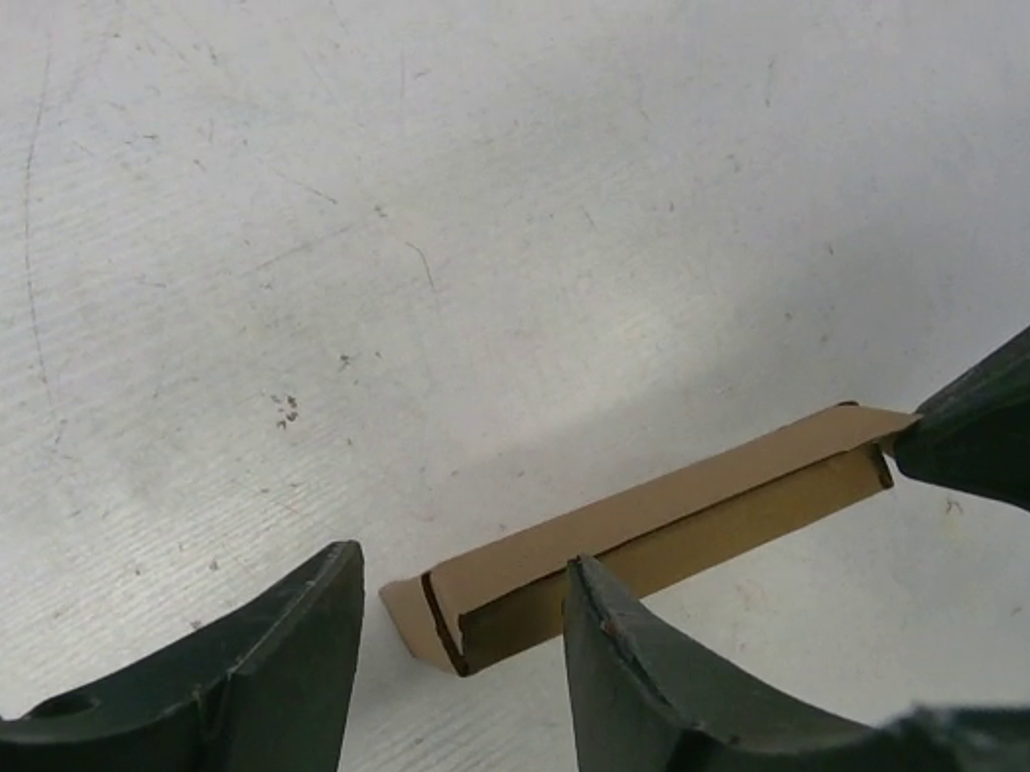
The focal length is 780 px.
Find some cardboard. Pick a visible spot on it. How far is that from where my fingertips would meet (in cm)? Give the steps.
Where the fingertips would meet: pixel (460, 566), depth ≈ 14.9 cm
Cardboard: pixel (479, 607), depth ≈ 17.9 cm
Ahead = object depth − fingertip depth = 17.9 − 14.9 = 3.0 cm
Right of the fingertips ≈ 0.3 cm
Down from the fingertips ≈ 1.3 cm
Total distance = √(ahead² + right² + down²) = √(3.0² + 0.3² + 1.3²) = 3.3 cm
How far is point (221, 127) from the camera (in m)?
0.269
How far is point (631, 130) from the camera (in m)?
0.306
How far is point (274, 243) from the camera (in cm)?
26.7
